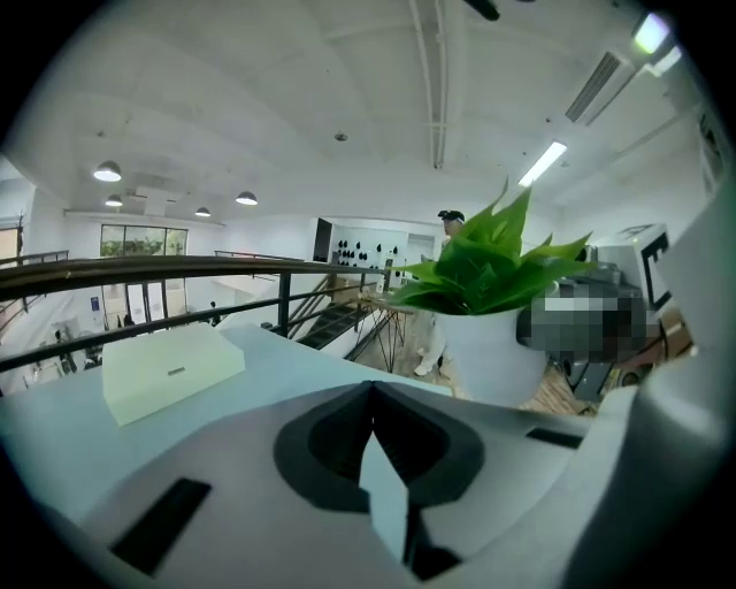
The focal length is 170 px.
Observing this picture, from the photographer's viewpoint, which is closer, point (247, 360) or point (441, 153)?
point (247, 360)

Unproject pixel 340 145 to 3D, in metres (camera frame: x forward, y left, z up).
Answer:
(2.956, 0.571, 3.204)

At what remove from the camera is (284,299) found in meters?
1.00

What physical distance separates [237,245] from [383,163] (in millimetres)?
5614

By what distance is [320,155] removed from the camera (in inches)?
130.21

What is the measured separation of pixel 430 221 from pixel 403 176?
1169mm

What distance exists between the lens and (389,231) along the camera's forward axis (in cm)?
543.0

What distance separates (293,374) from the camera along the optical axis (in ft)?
1.36

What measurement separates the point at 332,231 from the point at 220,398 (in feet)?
19.85

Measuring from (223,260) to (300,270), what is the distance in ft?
1.69

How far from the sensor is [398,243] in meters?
5.39

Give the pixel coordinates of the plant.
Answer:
[489, 270]

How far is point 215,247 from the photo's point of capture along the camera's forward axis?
5.47m

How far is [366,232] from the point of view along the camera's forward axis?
5.64 meters

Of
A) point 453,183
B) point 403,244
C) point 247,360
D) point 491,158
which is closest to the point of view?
point 247,360

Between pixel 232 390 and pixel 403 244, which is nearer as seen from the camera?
pixel 232 390

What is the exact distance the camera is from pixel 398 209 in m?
3.46

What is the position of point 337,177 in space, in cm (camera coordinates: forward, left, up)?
(367.4, 73.5, 288.4)
